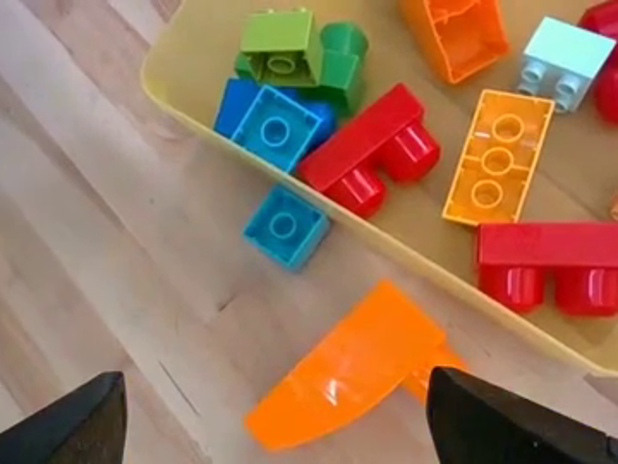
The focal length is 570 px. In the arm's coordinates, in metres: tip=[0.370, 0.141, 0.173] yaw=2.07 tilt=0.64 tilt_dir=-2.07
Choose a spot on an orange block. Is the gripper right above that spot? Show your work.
Orange block: at (383, 349)
Spot straight below the gripper: (398, 403)
Gap right in the image ≈ -0.002 m
Gap up in the image ≈ 0.023 m
Image right, in the arm's axes = (cos(yaw), sin(yaw)) = (cos(2.07), sin(2.07)) = (-0.479, 0.878)
Image up, in the arm's axes = (-sin(yaw), cos(yaw)) = (-0.878, -0.479)
Move = gap right × image right + gap up × image up = -0.002 × (-0.479, 0.878) + 0.023 × (-0.878, -0.479) = (-0.019, -0.013) m
Goal = tip + move = (0.370, 0.141) + (-0.019, -0.013) = (0.351, 0.128) m
Distance to move = √((-0.019)² + (-0.013)²) = 0.023 m
Lined up (within 0.02 m)? 0.023 ≥ 0.02, so no
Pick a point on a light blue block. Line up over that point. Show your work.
Light blue block: at (567, 54)
Spot straight below the gripper: (398, 403)
Gap right in the image ≈ 0.081 m
Gap up in the image ≈ 0.149 m
Image right, in the arm's axes = (cos(yaw), sin(yaw)) = (cos(2.07), sin(2.07)) = (-0.479, 0.878)
Image up, in the arm's axes = (-sin(yaw), cos(yaw)) = (-0.878, -0.479)
Move = gap right × image right + gap up × image up = 0.081 × (-0.479, 0.878) + 0.149 × (-0.878, -0.479) = (-0.170, 0.000) m
Goal = tip + move = (0.370, 0.141) + (-0.170, 0.000) = (0.200, 0.141) m
Distance to move = √((-0.170)² + 0.000²) = 0.170 m
Lined up already (within 0.02 m)? 0.170 ≥ 0.02, so no
